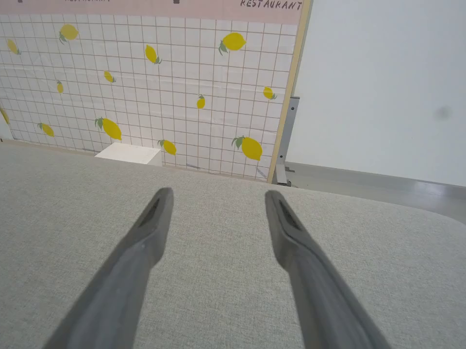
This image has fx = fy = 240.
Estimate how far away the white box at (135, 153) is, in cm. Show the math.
Actual size ≈ 24.3 cm
Opposite edges: (104, 149), (161, 157)
Apparent size = √((161 - 104)² + (157 - 149)²) = 58 px
Depth = focal length · actual size / apparent size = 240 · 24.3 / 58 = 100.6 cm
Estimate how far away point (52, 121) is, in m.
1.07
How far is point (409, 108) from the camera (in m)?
0.89
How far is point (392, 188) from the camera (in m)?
1.06
